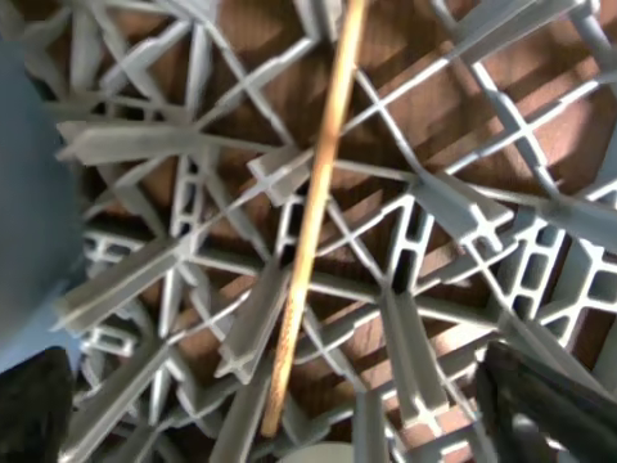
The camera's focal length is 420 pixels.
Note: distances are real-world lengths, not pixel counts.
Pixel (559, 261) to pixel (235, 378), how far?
Roughly 15.8 centimetres

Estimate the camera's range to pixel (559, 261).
Roughly 18.6 centimetres

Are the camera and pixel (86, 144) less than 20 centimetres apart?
Yes

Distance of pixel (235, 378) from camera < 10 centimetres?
No

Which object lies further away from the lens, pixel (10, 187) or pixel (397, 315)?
Pixel (397, 315)

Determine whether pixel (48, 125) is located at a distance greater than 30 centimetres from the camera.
No

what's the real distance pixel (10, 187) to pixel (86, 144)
Roughly 3.3 centimetres

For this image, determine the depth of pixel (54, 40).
Roughly 18.0 centimetres

